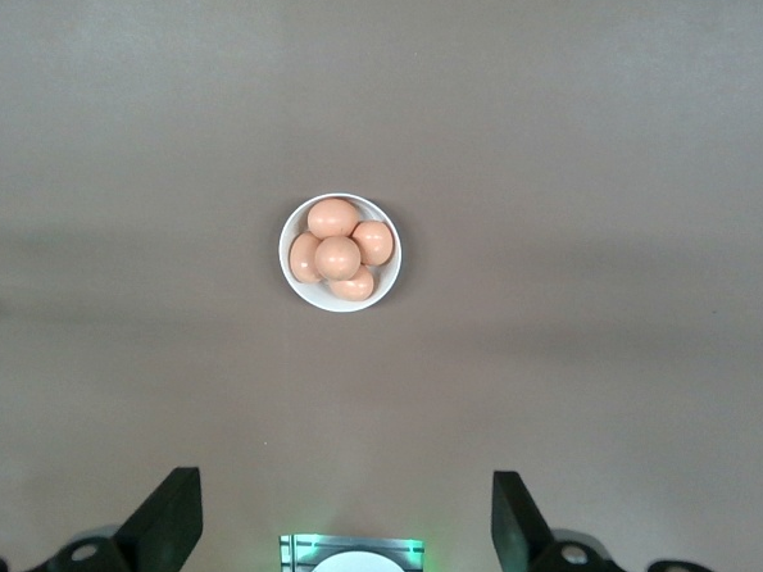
**Question:** to point at the round white bowl near (319, 295) how must the gripper move in left right and up down
Measure in centimetres.
**Answer:** 5.1 to the left; 2.5 up

**Question:** Work out how far the round white bowl near (319, 295) is from the camera's viewpoint. Measure in centimetres. Digits only.
**Answer:** 50.6

